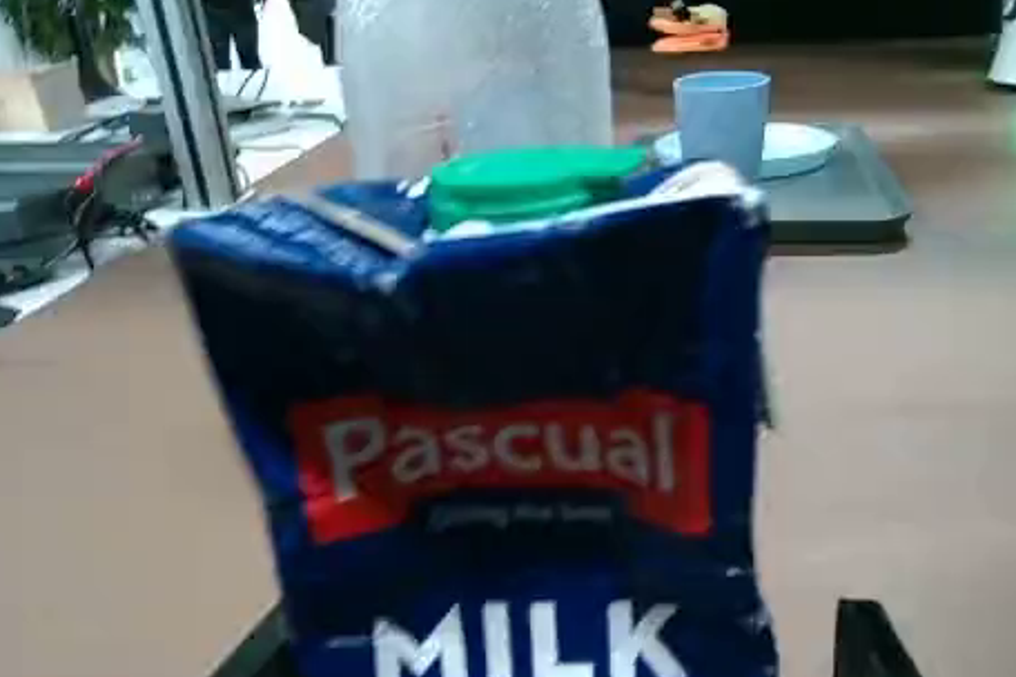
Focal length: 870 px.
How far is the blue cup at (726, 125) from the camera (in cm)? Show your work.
True size ≈ 7.1 cm
Opposite edges: (678, 125), (765, 125)
Size in pixels = 765 - 678 = 87 px
Distance from the camera = focal length × true size / size in pixels = 870 × 7.1 / 87 = 71.0 cm
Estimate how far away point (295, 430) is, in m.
0.112
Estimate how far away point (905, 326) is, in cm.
52.9
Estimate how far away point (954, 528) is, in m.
0.352
